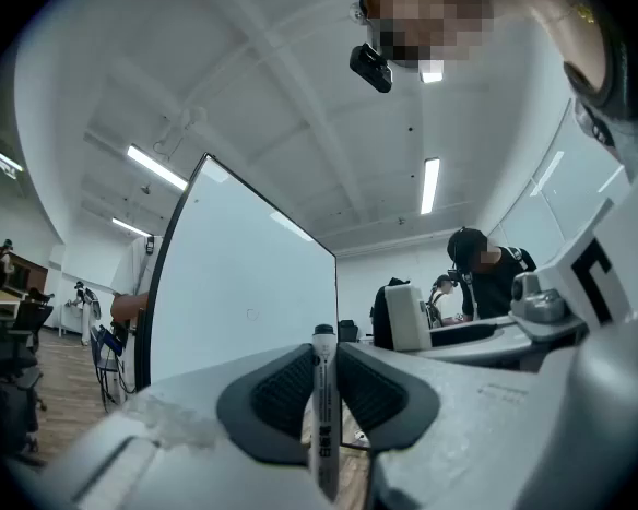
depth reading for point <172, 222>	1.3 feet
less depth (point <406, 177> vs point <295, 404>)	point <295, 404>
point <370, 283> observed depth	13.3 feet
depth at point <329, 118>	6.8 feet
